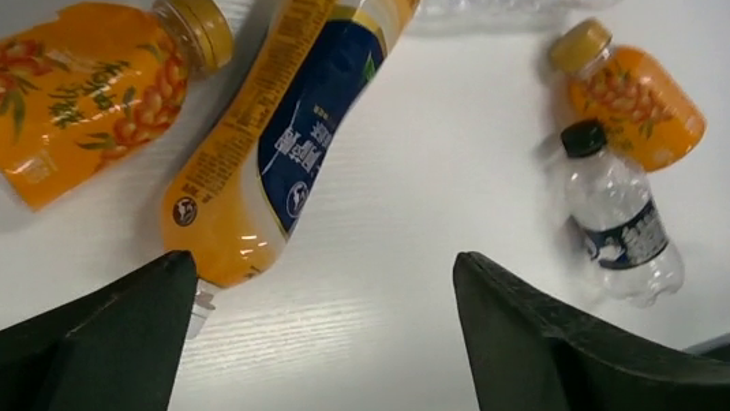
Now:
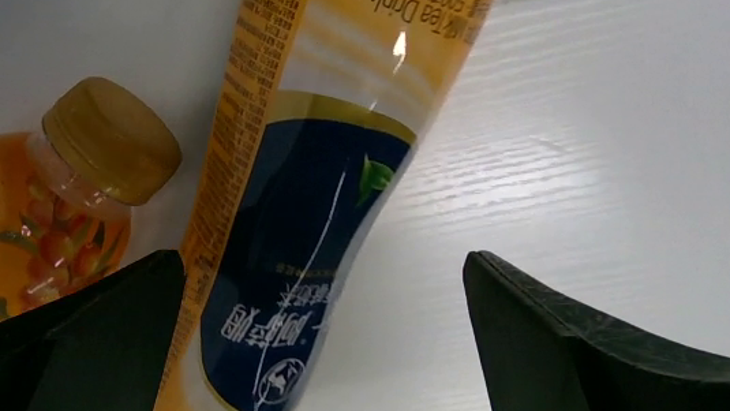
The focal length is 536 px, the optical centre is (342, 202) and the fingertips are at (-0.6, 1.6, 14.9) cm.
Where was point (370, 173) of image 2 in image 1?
[368, 65]
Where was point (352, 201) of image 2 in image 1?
[357, 80]
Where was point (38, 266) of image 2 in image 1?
[161, 78]
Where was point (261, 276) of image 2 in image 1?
[305, 110]
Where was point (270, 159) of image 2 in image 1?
[325, 40]
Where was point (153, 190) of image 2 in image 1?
[219, 65]
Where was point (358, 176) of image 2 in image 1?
[363, 64]
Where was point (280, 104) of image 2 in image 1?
[336, 11]
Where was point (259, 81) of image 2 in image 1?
out of view
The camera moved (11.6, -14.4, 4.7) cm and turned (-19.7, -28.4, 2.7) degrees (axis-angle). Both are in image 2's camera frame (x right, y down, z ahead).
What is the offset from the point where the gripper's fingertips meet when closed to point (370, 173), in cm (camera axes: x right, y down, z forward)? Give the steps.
Match in image 1: (368, 65)
Lens distortion: small
Corrected for the turn = (368, 65) rotated by (19.7, 28.4, -2.7) degrees = (690, -224)
Disparity in y = -224 − 173 = -397 px
Pixels from centre = -224 − 202 = -426 px
Depth = (focal length × move down − pixels from centre × move ahead) / disparity = (536 × (-14.4) − (-426) × 4.7) / (-397) = (-7718.4 − (-2002.2)) / (-397) = -5716.2 / (-397) = 14.4 cm
Right of the camera = (x − centre x) × depth / focal length = (370 − 342) × 14.4 / 536 = 0.8 cm
Down from the camera = (y − centre y) × depth / focal length = (173 − 202) × 14.4 / 536 = -0.8 cm
Offset = (right, down, depth) − fingertips = (0.8, -0.8, 14.4) − (-0.6, 1.6, 14.9) = (1.4, -2.4, -0.5) cm
Would closing now pinch that exact spot? no
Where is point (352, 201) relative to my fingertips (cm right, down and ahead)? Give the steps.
Match in image 1: (357, 80)
Lens distortion: small
Corrected for the turn = (357, 80) rotated by (19.7, 28.4, -2.7) degrees = (671, -195)
Disparity in y = -195 − 201 = -396 px
Pixels from centre = -195 − 202 = -397 px
Depth = (focal length × move down − pixels from centre × move ahead) / disparity = (536 × (-14.4) − (-397) × 4.7) / (-396) = (-7718.4 − (-1865.9)) / (-396) = -5852.5 / (-396) = 14.8 cm
Right of the camera = (x − centre x) × depth / focal length = (352 − 342) × 14.8 / 536 = 0.3 cm
Down from the camera = (y − centre y) × depth / focal length = (201 − 202) × 14.8 / 536 = 0.0 cm
Offset = (right, down, depth) − fingertips = (0.3, 0.0, 14.8) − (-0.6, 1.6, 14.9) = (0.9, -1.6, -0.1) cm
Would closing now pinch that exact spot? maybe
